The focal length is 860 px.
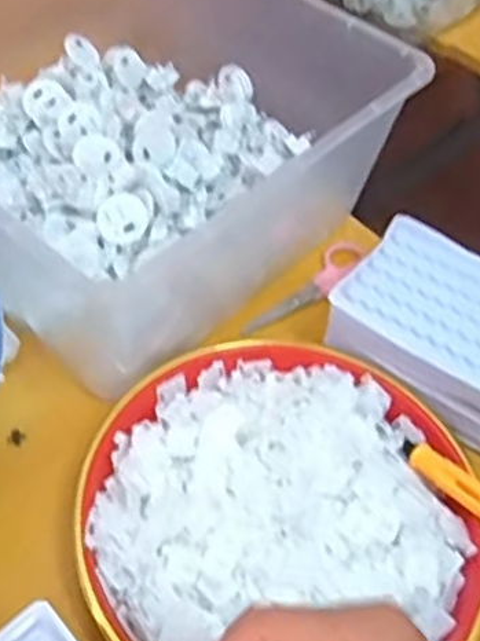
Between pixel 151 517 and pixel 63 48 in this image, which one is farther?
pixel 63 48

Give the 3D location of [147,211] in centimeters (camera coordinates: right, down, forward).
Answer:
(-6.0, -7.2, 55.2)

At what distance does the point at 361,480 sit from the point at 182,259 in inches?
6.98

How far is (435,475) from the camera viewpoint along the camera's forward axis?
0.492 metres

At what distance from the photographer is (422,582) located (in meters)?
0.454

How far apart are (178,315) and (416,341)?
14.8cm

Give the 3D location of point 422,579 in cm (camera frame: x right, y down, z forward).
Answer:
(9.3, 13.0, 45.6)

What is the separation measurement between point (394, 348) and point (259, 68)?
0.255 m

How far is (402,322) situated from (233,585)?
183mm

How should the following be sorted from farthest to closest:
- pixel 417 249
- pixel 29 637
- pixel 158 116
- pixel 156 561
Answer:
pixel 158 116, pixel 417 249, pixel 156 561, pixel 29 637

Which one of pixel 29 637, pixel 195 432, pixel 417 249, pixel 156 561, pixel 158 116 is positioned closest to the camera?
pixel 29 637

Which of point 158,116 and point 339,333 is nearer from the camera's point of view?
point 339,333

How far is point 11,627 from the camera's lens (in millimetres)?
388

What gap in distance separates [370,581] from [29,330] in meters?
0.257

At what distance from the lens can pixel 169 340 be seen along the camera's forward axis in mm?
539

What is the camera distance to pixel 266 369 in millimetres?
536

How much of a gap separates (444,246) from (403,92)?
0.104 m

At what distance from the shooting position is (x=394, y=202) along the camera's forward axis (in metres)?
1.381

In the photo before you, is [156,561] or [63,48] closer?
[156,561]

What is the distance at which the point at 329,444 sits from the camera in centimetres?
49.2

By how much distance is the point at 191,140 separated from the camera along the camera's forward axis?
0.619 metres

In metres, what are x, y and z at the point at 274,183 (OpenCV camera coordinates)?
(0.024, -0.095, 0.586)

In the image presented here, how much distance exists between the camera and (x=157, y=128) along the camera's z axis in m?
0.608
